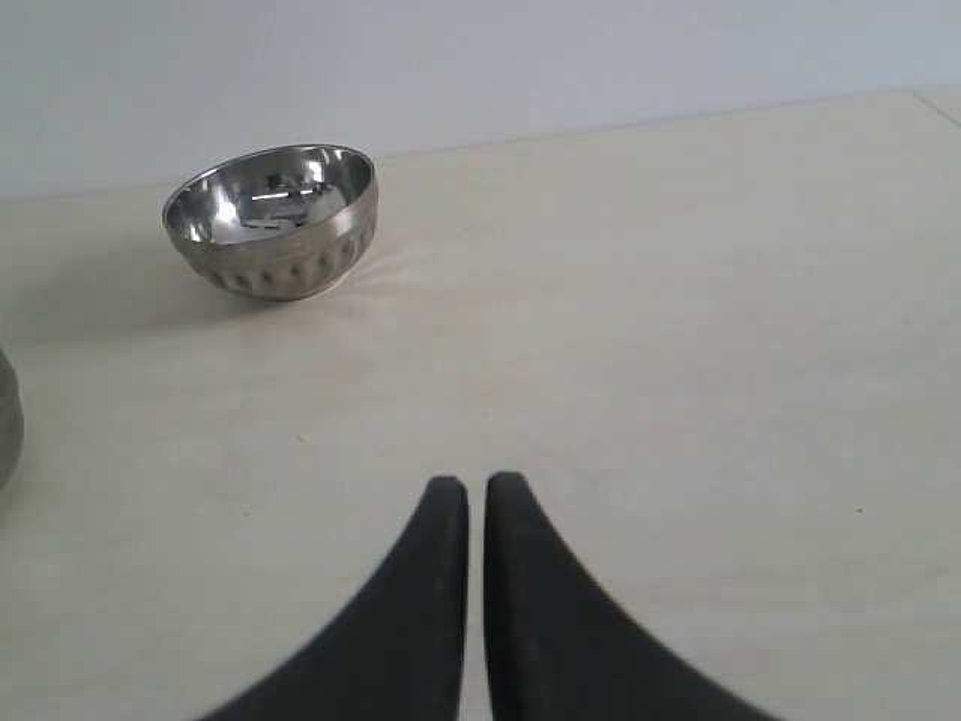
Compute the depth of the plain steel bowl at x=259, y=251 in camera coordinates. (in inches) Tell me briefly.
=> About 16.7 inches.
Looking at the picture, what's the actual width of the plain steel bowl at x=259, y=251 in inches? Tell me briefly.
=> I'd estimate 4.8 inches.
